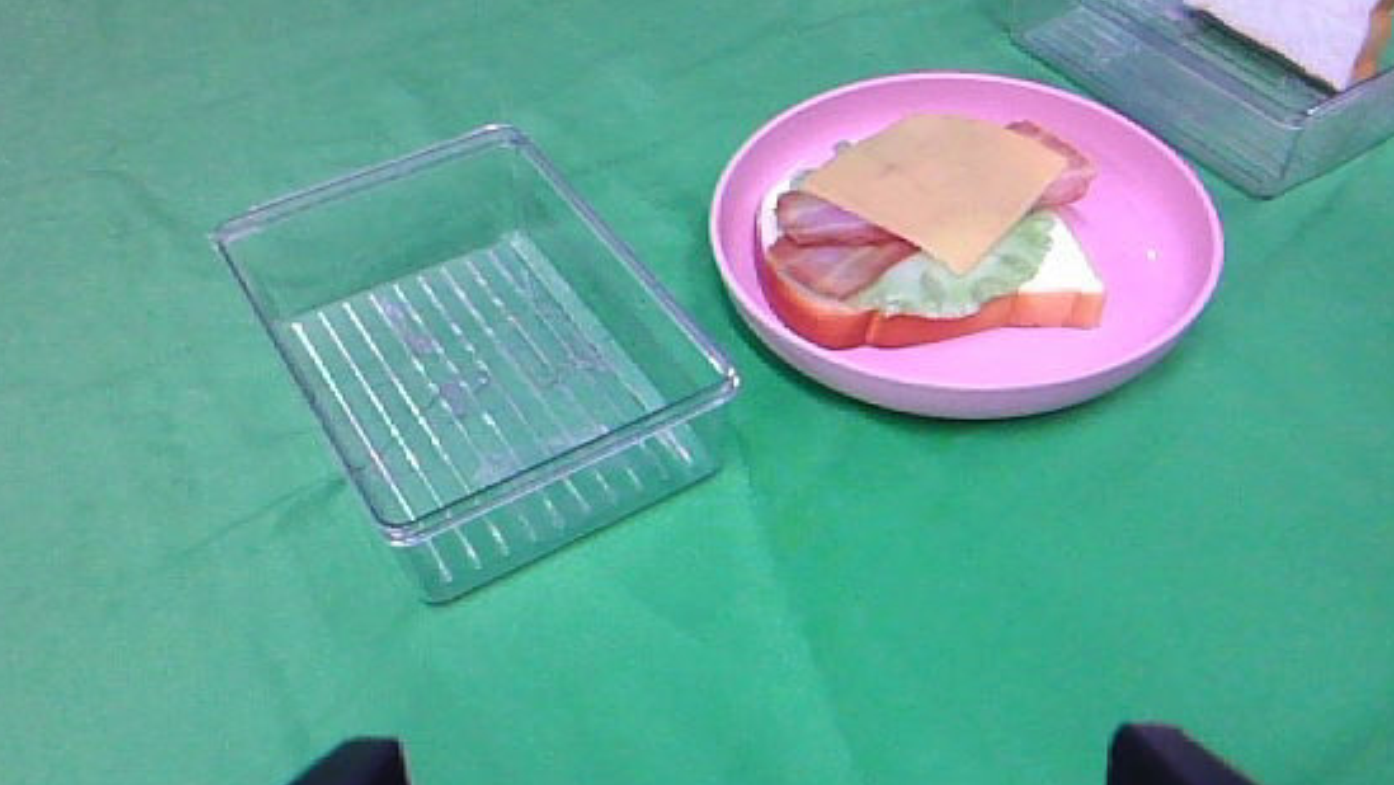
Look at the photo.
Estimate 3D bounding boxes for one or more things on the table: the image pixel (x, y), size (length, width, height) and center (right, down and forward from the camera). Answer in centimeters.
1. clear plastic tray: [498, 379], [19.2, 13.1, 4.9], [-8.5, -1.8, 49.3] cm

